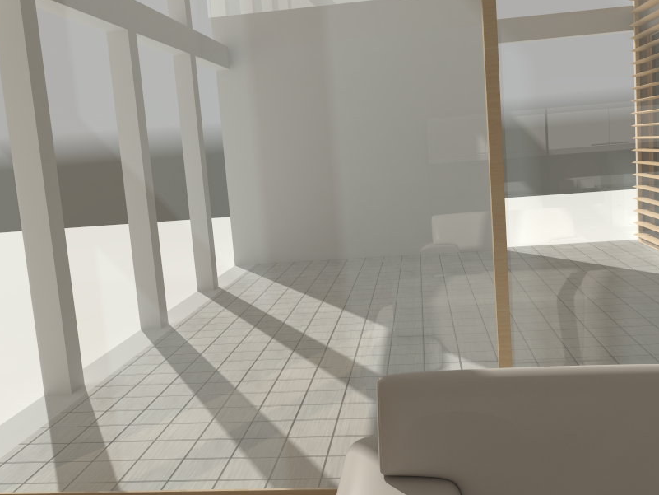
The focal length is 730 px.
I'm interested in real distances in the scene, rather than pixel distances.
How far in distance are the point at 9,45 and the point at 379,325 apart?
1.90 metres

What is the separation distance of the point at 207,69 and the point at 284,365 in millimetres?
1241

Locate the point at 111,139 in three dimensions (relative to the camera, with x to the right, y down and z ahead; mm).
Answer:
(-895, -443, 2987)

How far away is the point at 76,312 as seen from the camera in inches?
123

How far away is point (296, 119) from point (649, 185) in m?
1.36

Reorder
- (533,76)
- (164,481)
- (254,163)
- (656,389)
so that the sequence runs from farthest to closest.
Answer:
(164,481)
(254,163)
(533,76)
(656,389)

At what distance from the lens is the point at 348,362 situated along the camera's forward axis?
3003 mm

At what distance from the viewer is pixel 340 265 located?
295cm

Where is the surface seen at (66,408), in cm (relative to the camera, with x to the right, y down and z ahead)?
(-116, 71, 318)

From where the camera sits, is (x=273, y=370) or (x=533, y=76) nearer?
(x=533, y=76)

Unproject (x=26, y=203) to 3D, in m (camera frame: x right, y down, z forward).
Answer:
(-1.28, -0.18, 3.07)

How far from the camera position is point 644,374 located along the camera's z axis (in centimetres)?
206

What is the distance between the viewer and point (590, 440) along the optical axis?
2014mm

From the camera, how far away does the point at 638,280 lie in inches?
110

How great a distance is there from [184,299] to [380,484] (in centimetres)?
132

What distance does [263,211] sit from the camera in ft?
9.70

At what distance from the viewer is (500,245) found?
284 cm

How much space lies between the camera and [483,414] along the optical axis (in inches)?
81.6

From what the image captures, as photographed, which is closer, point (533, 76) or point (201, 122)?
point (533, 76)

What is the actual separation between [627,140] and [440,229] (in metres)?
0.76

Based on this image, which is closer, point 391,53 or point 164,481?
point 391,53

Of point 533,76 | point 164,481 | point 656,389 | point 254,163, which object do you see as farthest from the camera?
point 164,481

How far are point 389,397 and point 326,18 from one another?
1.50 m
